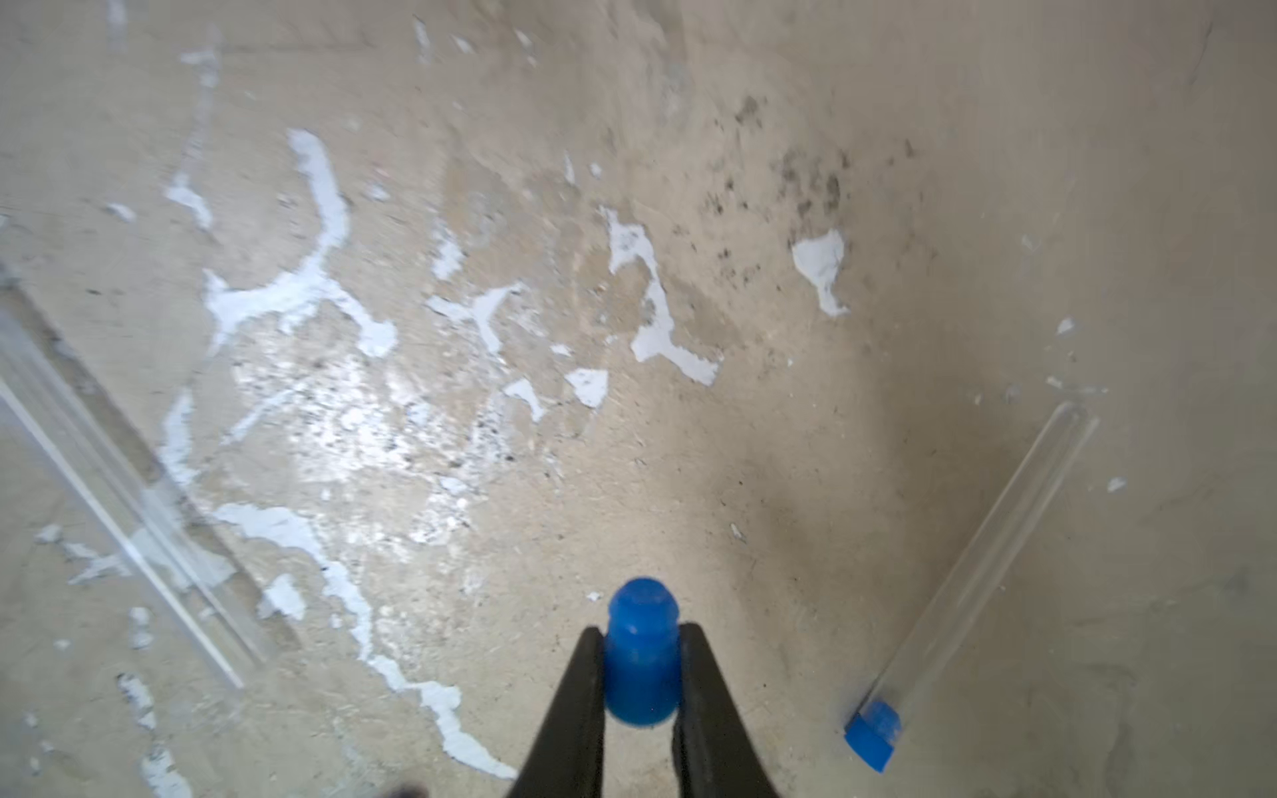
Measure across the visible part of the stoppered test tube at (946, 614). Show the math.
Real size ≈ 16.3 cm
Edges: (858, 755), (1078, 405)
Size in pixels = sqrt((1078 - 858)^2 + (755 - 405)^2) = 413 px
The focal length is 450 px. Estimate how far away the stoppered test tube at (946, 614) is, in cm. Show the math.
Depth = focal length * real size / size in pixels = 450 * 16.3 / 413 = 17.8 cm
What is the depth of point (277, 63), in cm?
14.2
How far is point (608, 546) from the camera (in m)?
0.17
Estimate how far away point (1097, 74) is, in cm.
17.8
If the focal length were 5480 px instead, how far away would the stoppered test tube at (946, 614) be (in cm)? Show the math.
Depth = focal length * real size / size in pixels = 5480 * 16.3 / 413 = 216.3 cm
